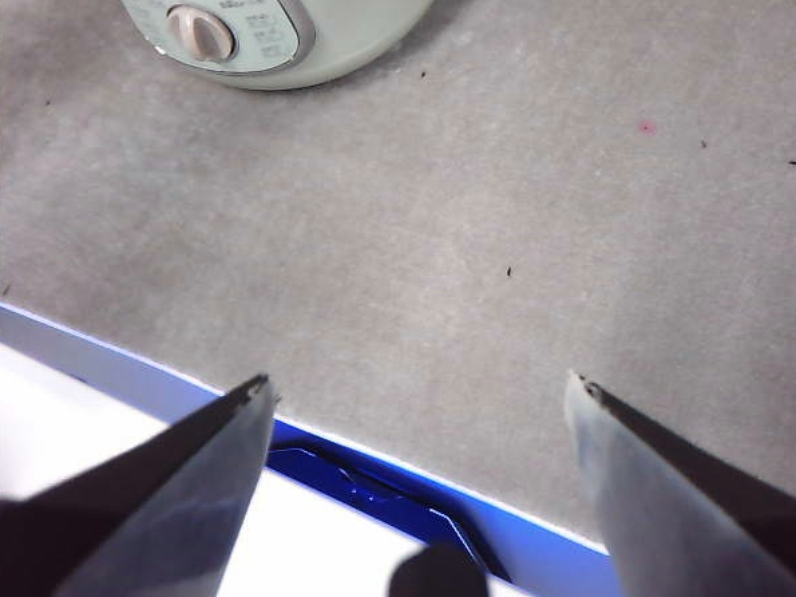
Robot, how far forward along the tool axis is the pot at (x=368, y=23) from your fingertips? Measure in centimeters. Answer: roughly 29.9 centimeters
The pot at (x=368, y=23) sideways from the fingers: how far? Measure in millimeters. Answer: left: 39 millimeters
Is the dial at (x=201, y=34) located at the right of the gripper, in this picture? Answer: no
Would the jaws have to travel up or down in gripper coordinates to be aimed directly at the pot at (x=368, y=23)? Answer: up
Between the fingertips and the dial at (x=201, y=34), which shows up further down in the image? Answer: the fingertips
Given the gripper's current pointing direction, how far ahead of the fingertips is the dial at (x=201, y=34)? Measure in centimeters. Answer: roughly 26.0 centimeters
